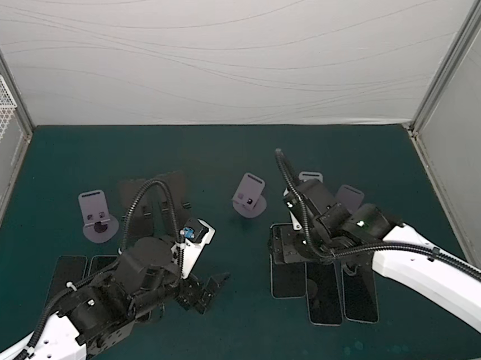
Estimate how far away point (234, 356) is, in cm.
82.9
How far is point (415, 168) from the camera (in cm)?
116.5
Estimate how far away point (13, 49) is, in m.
1.058
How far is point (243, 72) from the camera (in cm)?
113.2
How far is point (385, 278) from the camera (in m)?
0.546
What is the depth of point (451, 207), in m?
1.124
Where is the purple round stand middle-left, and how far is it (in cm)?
(98, 222), 96.9 cm
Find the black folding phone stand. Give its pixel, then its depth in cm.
(134, 194), 95.7 cm
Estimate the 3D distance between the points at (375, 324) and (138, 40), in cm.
86.3
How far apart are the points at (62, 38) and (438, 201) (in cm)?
106.6
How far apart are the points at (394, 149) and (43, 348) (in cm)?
106.1
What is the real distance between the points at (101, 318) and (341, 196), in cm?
63.6
